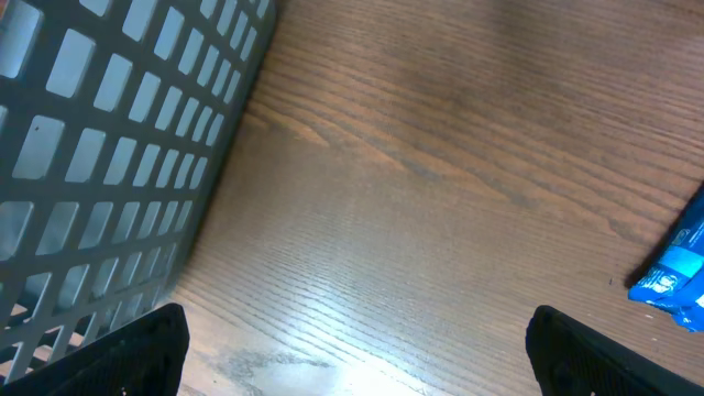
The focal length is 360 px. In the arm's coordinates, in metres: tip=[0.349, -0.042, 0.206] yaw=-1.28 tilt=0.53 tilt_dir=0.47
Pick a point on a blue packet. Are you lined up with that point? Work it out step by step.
Blue packet: at (668, 289)
Where the gripper would land: (378, 253)
Error right in the image ≈ 0.218 m
Error up in the image ≈ -0.021 m
Image right, in the arm's axes = (cos(yaw), sin(yaw)) = (cos(-1.28), sin(-1.28)) = (0.287, -0.958)
Image up, in the arm's axes = (-sin(yaw), cos(yaw)) = (0.958, 0.287)
Move = error right × image right + error up × image up = 0.218 × (0.287, -0.958) + (-0.021) × (0.958, 0.287) = (0.042, -0.215) m
New position = tip + move = (0.349, -0.042) + (0.042, -0.215) = (0.391, -0.257) m
Distance to move = √(0.042² + (-0.215)²) = 0.219 m
Lined up (within 0.02 m)? 0.219 ≥ 0.02, so no
